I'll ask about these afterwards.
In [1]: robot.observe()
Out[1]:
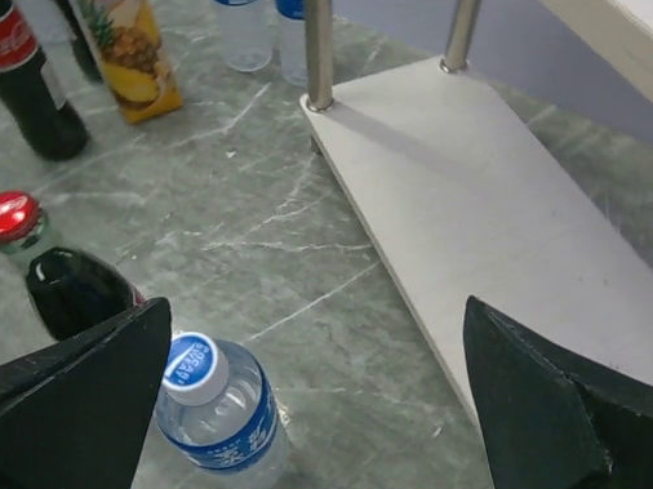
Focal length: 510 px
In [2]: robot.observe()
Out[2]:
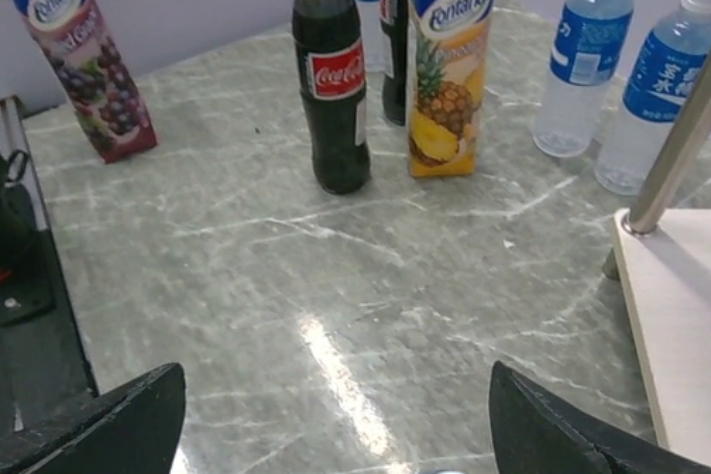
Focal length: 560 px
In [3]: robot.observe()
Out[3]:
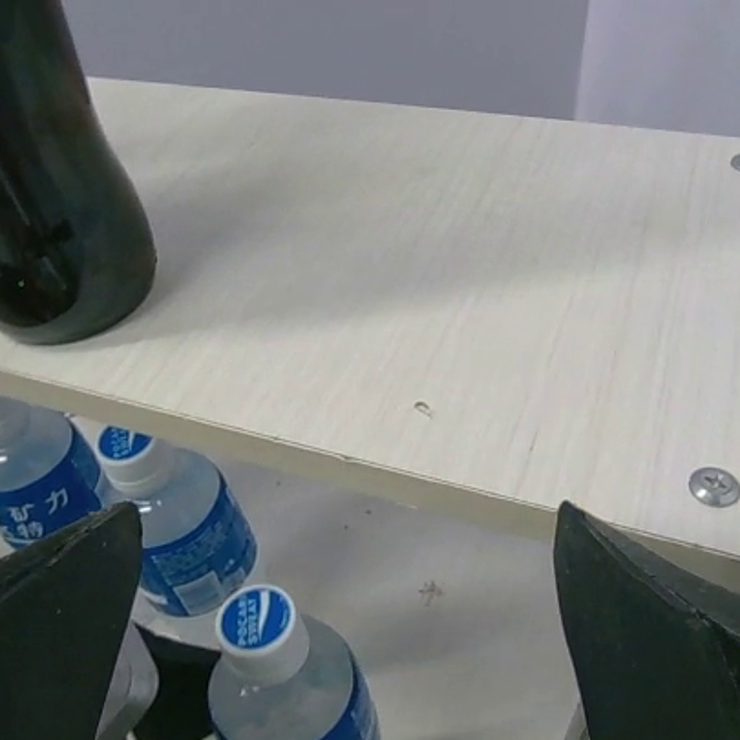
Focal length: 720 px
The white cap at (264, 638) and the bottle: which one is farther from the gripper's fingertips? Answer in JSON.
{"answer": "bottle"}
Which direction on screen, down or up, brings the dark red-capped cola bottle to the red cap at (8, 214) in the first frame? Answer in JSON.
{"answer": "up"}
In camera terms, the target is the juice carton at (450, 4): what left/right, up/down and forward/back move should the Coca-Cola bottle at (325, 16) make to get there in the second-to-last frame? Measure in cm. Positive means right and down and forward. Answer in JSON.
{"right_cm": 10.4, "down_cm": -1.1, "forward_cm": 0.2}
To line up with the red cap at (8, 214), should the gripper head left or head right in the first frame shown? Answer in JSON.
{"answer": "left"}
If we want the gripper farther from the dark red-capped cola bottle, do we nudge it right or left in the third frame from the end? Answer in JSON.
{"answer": "right"}
